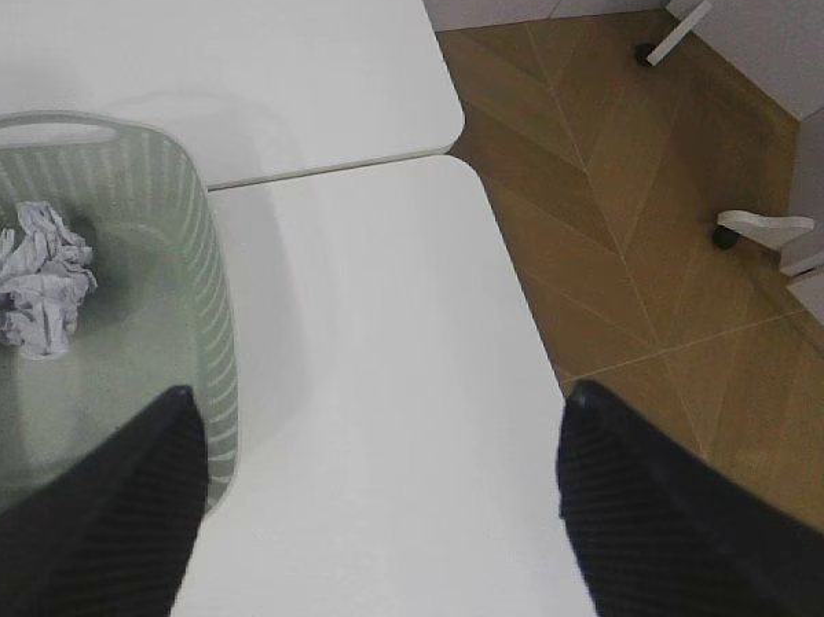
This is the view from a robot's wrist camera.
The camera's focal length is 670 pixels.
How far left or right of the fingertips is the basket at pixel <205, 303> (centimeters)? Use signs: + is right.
-9.8
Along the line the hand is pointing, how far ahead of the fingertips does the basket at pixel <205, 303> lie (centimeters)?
25.4
